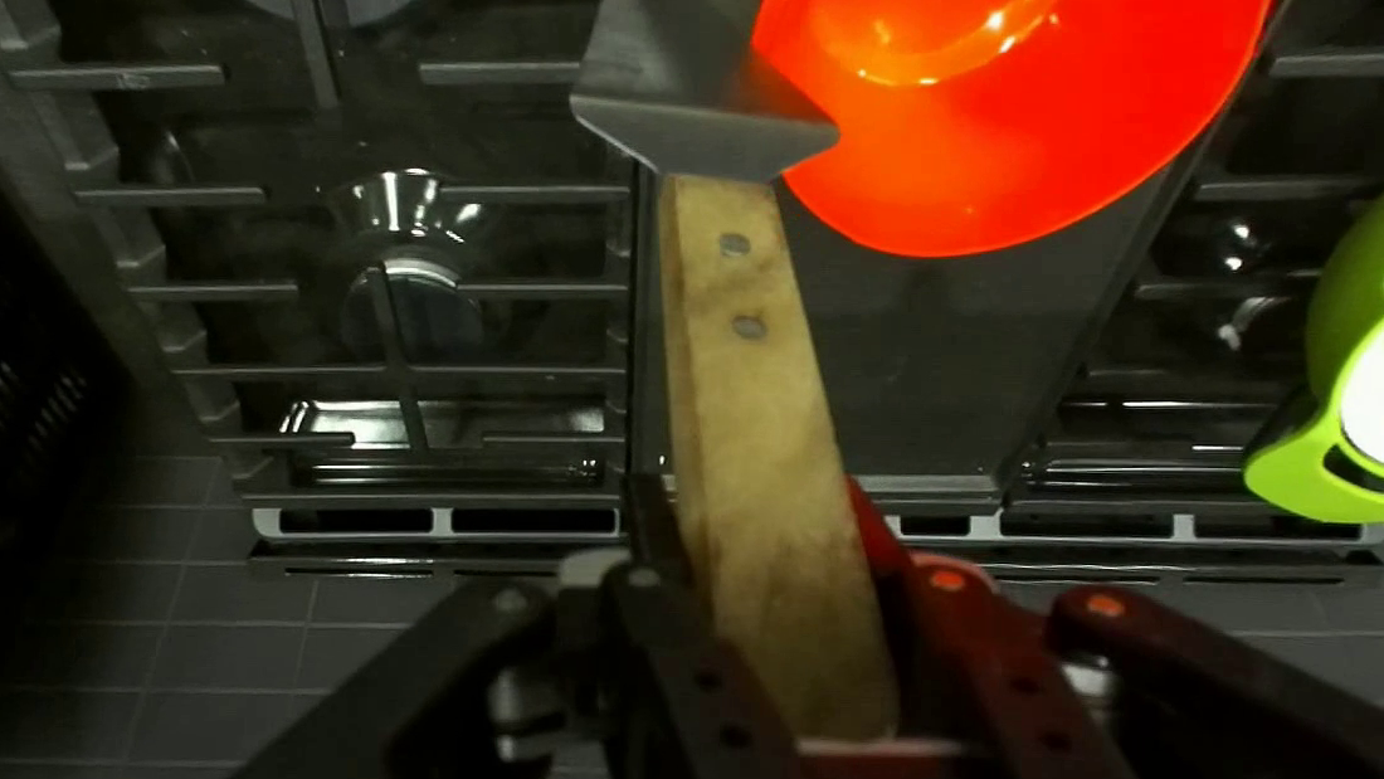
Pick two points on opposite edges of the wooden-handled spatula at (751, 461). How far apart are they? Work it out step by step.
Real size ~ 2.9 cm
Endpoints: (673, 481), (835, 441)
Apparent size = sqrt((835 - 673)**2 + (481 - 441)**2) = 167 px
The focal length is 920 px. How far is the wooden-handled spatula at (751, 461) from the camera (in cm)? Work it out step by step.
Distance = focal length * real size / apparent size = 920 * 2.9 / 167 = 16.0 cm
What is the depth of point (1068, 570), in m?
0.629
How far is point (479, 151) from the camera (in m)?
0.400
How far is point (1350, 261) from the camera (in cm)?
36.2
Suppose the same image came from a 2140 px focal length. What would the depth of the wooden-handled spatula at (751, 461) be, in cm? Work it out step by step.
Distance = focal length * real size / apparent size = 2140 * 2.9 / 167 = 37.2 cm
